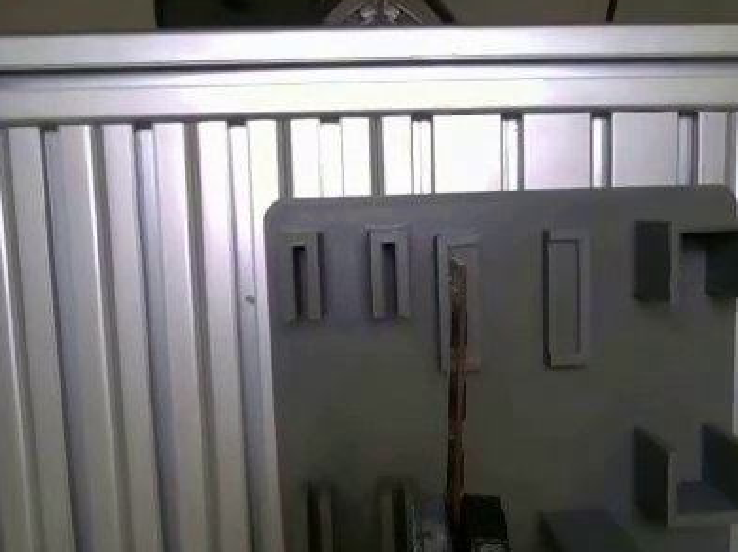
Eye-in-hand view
* **pixel x=246, y=63 distance to camera:** 32.4 cm.
* **the grey plate located at x=356, y=407 camera range:** 32.7 cm.
